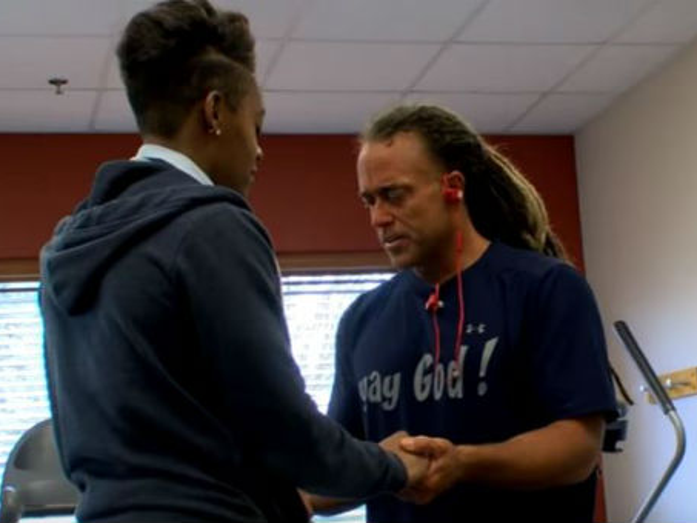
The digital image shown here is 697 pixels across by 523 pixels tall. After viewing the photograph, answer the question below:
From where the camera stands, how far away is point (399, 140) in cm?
209

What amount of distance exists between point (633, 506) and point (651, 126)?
1552 mm

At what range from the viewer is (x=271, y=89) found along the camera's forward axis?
5131 mm

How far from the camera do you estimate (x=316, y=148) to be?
19.1 feet

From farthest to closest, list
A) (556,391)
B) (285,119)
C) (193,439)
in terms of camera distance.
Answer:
(285,119)
(556,391)
(193,439)

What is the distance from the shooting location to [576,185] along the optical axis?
606cm

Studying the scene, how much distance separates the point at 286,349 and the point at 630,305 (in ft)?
13.8

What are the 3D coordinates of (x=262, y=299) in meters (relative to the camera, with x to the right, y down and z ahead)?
(-0.10, 0.04, 1.50)

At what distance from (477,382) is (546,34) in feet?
9.67

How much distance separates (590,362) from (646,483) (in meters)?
3.72

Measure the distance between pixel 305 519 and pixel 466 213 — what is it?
0.65 m

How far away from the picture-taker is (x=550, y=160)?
605 centimetres

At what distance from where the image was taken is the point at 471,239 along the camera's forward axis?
2.07 meters

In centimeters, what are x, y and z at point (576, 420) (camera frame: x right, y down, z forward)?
(31, 22, 186)

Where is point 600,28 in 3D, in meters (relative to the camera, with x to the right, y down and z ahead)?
(0.86, -0.79, 4.62)

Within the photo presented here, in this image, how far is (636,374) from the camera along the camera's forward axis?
547cm

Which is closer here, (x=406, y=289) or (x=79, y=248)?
(x=79, y=248)

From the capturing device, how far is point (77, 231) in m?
1.60

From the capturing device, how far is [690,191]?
500 centimetres

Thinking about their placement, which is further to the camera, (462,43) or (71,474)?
(462,43)

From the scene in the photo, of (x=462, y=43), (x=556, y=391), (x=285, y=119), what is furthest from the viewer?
(x=285, y=119)

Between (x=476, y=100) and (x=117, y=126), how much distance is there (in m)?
1.47
